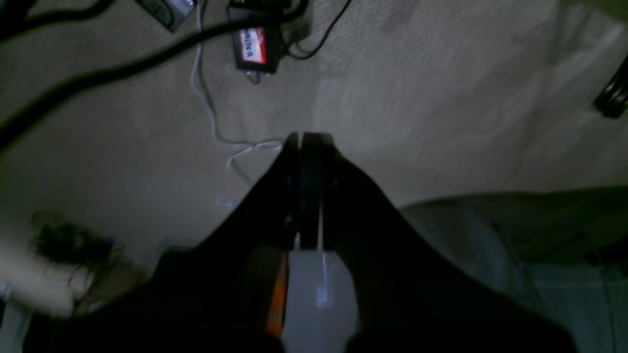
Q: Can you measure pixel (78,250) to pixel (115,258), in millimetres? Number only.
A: 185
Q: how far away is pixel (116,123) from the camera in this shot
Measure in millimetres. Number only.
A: 792
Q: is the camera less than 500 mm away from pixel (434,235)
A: no
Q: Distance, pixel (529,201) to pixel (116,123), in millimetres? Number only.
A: 1499
